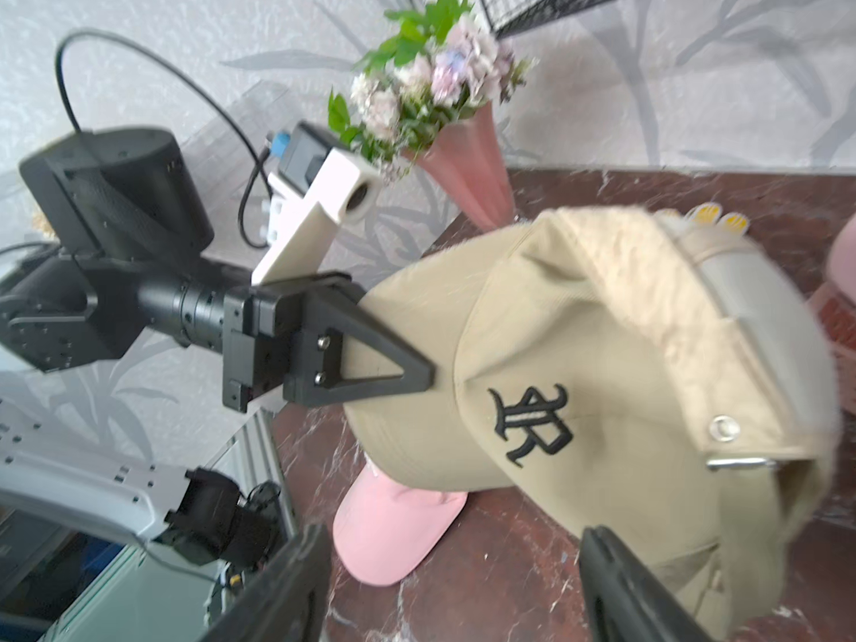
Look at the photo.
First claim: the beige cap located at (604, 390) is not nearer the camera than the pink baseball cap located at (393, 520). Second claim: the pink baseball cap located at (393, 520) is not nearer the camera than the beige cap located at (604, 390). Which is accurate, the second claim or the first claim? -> the second claim
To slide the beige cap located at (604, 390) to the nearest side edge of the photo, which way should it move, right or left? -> right
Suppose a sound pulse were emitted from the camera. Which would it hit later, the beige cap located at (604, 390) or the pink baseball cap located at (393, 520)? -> the pink baseball cap
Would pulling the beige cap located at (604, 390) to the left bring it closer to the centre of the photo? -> yes
